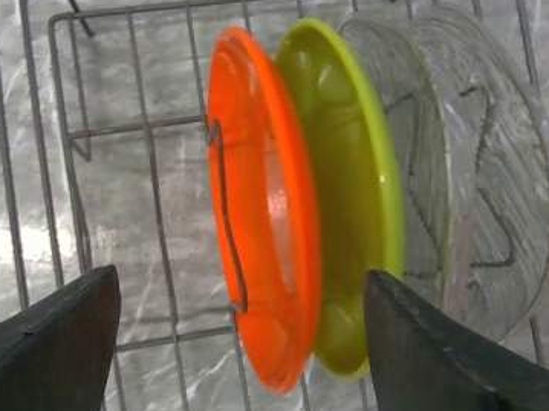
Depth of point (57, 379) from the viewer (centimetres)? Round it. Maybe 11 cm.
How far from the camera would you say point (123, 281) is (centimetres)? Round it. It's 32 cm away.
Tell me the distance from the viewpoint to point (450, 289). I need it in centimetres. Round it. Looks like 21 cm.
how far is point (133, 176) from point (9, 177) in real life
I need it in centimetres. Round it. Somewhere around 9 cm.
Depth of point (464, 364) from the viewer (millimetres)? Somewhere near 87 mm.
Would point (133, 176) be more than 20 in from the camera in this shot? Nope
